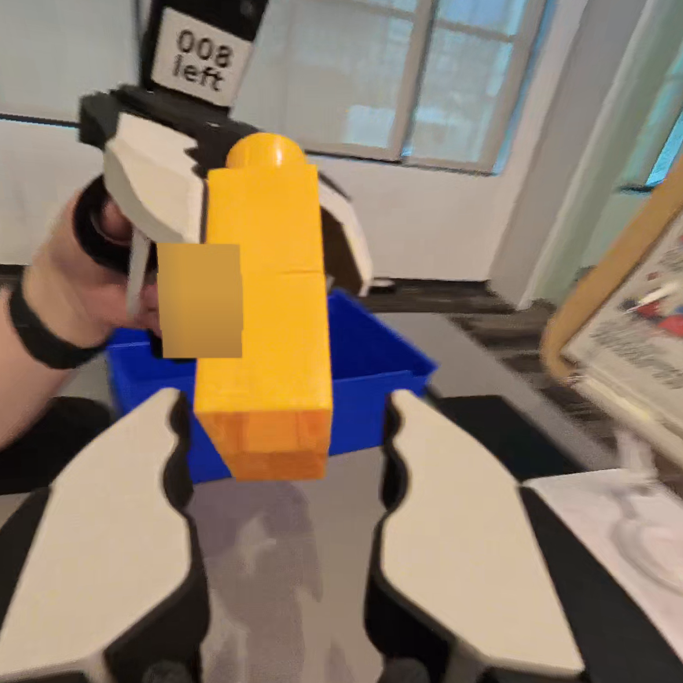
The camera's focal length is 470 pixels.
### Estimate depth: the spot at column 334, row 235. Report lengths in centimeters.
Roughly 16.1 cm.

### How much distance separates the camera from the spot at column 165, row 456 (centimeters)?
Roughly 9.3 cm.

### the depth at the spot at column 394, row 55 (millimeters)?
Roughly 2956 mm.

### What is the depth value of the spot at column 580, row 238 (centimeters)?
Roughly 351.7 cm.

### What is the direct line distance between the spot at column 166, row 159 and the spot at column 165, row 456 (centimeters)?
Roughly 9.6 cm.

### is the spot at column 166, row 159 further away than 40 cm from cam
No.

